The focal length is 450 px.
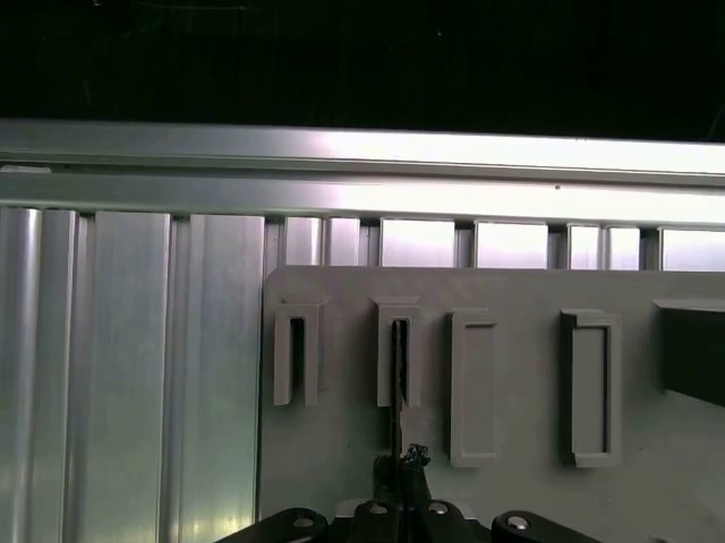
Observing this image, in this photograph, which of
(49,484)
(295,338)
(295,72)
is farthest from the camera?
(295,72)

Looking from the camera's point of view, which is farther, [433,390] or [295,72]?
[295,72]

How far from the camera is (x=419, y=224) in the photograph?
0.612 feet

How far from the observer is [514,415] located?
0.18 metres

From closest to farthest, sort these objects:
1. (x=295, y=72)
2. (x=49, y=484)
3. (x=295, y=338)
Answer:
(x=295, y=338)
(x=49, y=484)
(x=295, y=72)

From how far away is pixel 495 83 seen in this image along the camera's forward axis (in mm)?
879

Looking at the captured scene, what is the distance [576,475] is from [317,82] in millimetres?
847

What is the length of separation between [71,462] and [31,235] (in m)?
0.10

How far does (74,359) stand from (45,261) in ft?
0.14

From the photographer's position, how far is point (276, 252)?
0.610ft

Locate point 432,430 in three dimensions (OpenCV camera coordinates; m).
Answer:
(0.029, 0.062, 0.180)

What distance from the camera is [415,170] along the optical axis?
0.19m

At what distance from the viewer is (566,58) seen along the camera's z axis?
887mm

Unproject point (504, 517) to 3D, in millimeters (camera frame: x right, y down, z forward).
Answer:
(34, 58, 107)

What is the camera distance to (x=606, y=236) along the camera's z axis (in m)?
0.19

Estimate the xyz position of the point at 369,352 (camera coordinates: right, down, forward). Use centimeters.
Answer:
(0.4, 3.0, 18.0)

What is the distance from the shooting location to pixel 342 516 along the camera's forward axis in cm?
11.1

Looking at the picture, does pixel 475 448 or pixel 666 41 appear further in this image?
pixel 666 41

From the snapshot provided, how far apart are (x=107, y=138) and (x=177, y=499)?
152 millimetres

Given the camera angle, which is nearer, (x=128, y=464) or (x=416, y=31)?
(x=128, y=464)

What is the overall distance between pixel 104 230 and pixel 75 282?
0.081 feet

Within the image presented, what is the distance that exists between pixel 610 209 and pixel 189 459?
8.06 inches

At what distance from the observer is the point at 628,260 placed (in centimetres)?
18.9
